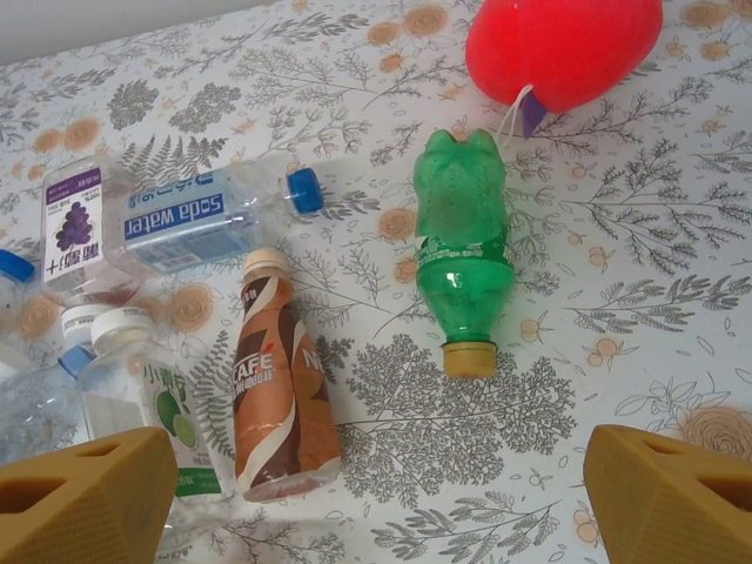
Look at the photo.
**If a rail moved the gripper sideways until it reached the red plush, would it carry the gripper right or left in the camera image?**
right

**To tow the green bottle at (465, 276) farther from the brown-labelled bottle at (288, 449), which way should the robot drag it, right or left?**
right

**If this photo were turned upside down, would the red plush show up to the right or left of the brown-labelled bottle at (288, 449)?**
left

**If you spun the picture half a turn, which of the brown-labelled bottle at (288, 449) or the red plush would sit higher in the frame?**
the brown-labelled bottle

